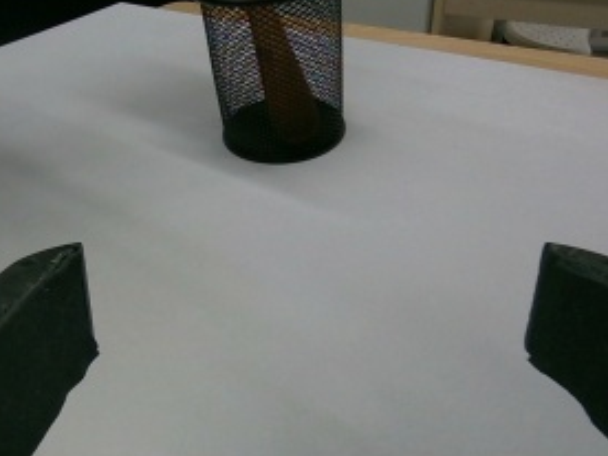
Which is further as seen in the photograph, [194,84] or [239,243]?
[194,84]

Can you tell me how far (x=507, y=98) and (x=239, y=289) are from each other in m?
0.252

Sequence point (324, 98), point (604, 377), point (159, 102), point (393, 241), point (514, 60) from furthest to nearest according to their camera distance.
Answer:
point (514, 60)
point (159, 102)
point (324, 98)
point (393, 241)
point (604, 377)

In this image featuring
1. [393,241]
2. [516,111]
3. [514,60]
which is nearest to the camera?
[393,241]

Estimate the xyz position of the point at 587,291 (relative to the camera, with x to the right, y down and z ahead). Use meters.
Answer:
(0.048, 0.011, 0.084)

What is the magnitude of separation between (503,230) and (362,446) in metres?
0.135

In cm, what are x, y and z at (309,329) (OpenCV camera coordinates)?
(0.2, 4.2, 20.1)

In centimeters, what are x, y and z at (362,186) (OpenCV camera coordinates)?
(3.3, -2.4, 27.8)

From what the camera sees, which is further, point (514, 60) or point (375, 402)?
point (514, 60)

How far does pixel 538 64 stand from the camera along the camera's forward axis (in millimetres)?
425

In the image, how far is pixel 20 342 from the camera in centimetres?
6.6

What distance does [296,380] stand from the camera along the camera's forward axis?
0.182 meters

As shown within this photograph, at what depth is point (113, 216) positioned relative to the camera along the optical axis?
0.264 metres

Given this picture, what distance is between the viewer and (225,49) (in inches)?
10.41

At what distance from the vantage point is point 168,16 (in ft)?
1.838

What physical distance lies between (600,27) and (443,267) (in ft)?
4.364

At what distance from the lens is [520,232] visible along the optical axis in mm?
243

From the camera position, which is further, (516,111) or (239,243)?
(516,111)

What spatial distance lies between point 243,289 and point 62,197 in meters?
0.143

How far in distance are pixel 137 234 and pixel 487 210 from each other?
0.608 ft

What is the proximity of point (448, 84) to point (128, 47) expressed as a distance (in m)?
0.320

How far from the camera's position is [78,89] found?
1.333 ft

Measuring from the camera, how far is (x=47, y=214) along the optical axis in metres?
0.267
